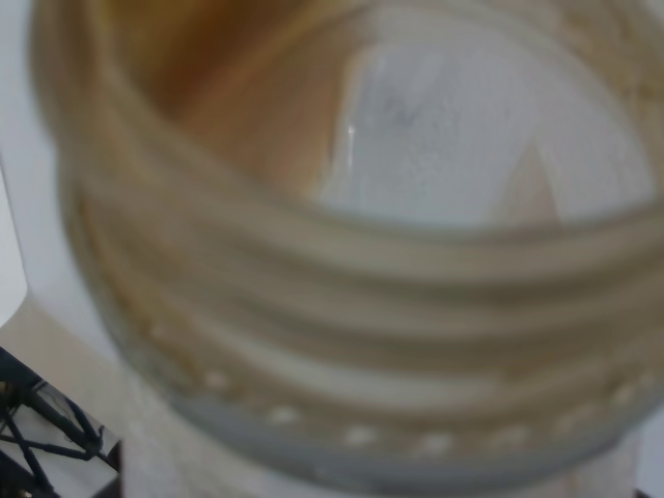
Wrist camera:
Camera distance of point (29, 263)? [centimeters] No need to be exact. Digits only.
40
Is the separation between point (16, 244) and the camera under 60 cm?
Yes
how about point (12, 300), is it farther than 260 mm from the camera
Yes
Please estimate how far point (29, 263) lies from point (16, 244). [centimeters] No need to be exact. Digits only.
4
